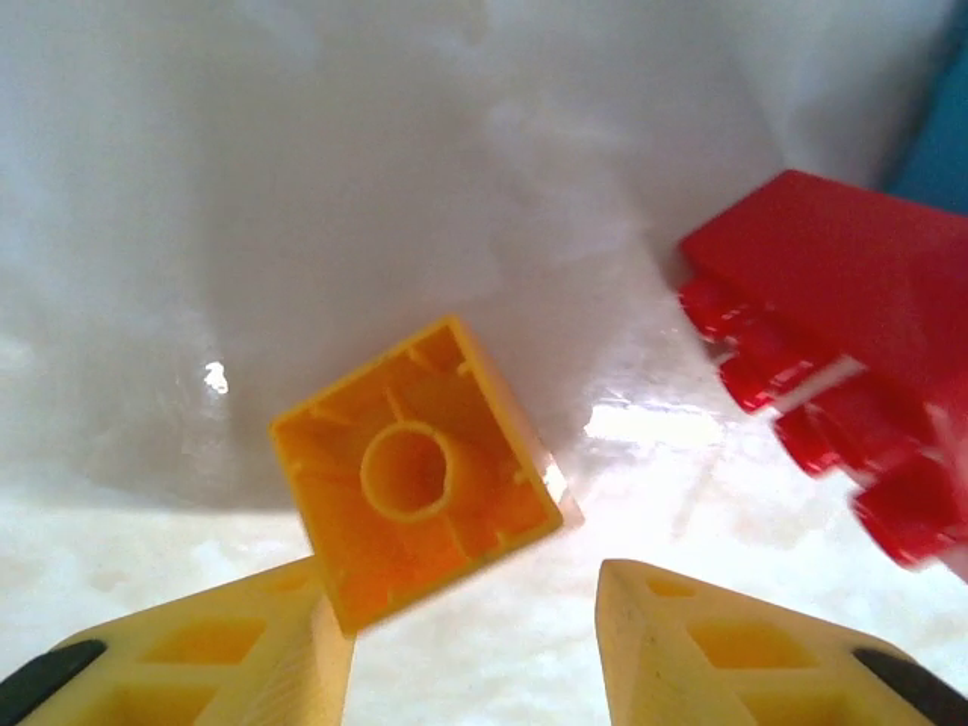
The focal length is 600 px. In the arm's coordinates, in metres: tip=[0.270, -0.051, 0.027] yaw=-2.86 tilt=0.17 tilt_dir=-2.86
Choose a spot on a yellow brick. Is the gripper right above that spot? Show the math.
Yellow brick: at (416, 493)
Where the gripper would land: (463, 513)
Offset right in the image ≈ -0.009 m
Offset up in the image ≈ 0.020 m
Image right, in the arm's axes = (cos(yaw), sin(yaw)) = (cos(-2.86), sin(-2.86)) = (-0.961, -0.278)
Image up, in the arm's axes = (-sin(yaw), cos(yaw)) = (0.278, -0.961)
Move = offset right × image right + offset up × image up = -0.009 × (-0.961, -0.278) + 0.020 × (0.278, -0.961) = (0.014, -0.017) m
Target = tip + move = (0.270, -0.051) + (0.014, -0.017) = (0.284, -0.068) m
Distance to move = √(0.014² + (-0.017)²) = 0.022 m
Lined up (within 0.02 m)? 0.022 ≥ 0.02, so no
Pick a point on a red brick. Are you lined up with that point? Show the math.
Red brick: at (846, 318)
Where the gripper would land: (463, 513)
Offset right in the image ≈ 0.034 m
Offset up in the image ≈ 0.050 m
Image right, in the arm's axes = (cos(yaw), sin(yaw)) = (cos(-2.86), sin(-2.86)) = (-0.961, -0.278)
Image up, in the arm's axes = (-sin(yaw), cos(yaw)) = (0.278, -0.961)
Move = offset right × image right + offset up × image up = 0.034 × (-0.961, -0.278) + 0.050 × (0.278, -0.961) = (-0.019, -0.058) m
Target = tip + move = (0.270, -0.051) + (-0.019, -0.058) = (0.251, -0.109) m
Distance to move = √((-0.019)² + (-0.058)²) = 0.061 m
Lined up (within 0.02 m)? 0.061 ≥ 0.02, so no
